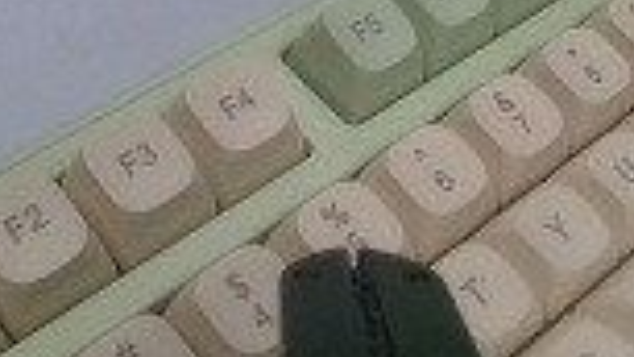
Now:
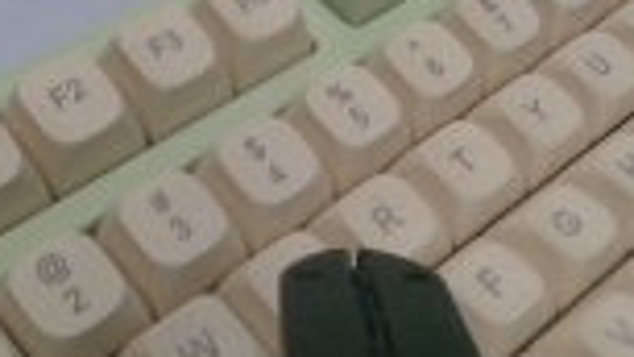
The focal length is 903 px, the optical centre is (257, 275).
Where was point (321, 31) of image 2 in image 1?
[316, 130]
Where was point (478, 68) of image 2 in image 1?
[492, 179]
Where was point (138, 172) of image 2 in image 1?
[106, 310]
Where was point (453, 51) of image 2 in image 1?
[464, 161]
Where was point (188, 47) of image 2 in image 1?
[164, 162]
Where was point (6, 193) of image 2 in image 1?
out of view
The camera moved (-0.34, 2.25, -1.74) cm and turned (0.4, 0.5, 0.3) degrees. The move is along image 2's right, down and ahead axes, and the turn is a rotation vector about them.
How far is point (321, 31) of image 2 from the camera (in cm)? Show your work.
Match in image 1: (316, 130)
Lens distortion: small
Corrected for the turn = (316, 130) rotated by (-0.4, -0.5, -0.3) degrees = (307, 136)
Disparity in y = 136 - 31 = 105 px
Pixels from centre = 136 - 275 = -139 px
Depth = (focal length * move down - pixels from centre * move ahead) / disparity = (903 * 2.25 - (-139) * (-1.74)) / 105 = (2031.75 - 241.86) / 105 = 1789.89 / 105 = 17.0 cm
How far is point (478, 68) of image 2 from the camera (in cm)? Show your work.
Match in image 1: (492, 179)
Lens distortion: small
Corrected for the turn = (492, 179) rotated by (-0.4, -0.5, -0.3) degrees = (483, 184)
Disparity in y = 184 - 68 = 116 px
Pixels from centre = 184 - 275 = -91 px
Depth = (focal length * move down - pixels from centre * move ahead) / disparity = (903 * 2.25 - (-91) * (-1.74)) / 116 = (2031.75 - 158.34) / 116 = 1873.41 / 116 = 16.2 cm
